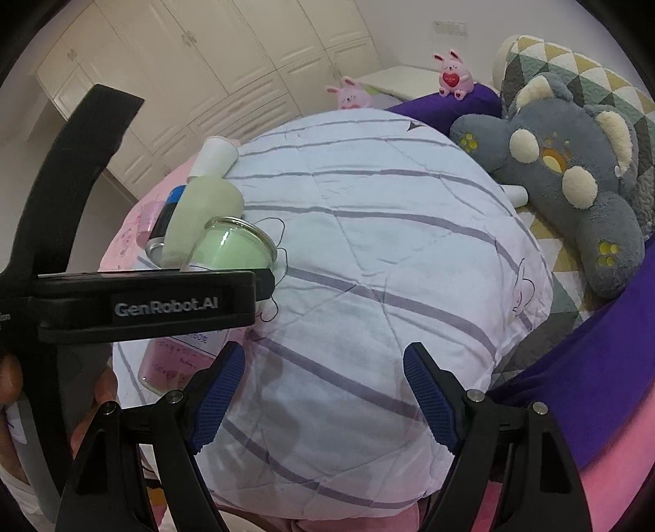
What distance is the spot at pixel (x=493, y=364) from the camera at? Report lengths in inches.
5.5 in
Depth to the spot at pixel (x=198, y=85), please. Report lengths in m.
1.264 m
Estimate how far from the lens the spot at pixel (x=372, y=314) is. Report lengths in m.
0.154 m
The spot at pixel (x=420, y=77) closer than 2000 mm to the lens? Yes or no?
yes
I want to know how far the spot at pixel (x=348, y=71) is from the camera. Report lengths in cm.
145.7 cm
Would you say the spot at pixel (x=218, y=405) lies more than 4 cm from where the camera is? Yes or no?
yes
